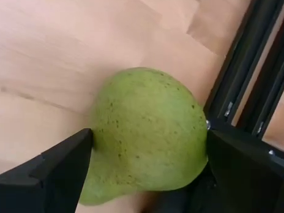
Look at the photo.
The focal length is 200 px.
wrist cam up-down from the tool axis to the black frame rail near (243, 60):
Up 28 mm
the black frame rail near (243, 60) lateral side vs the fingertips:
Right
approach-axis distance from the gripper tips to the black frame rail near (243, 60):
90 mm
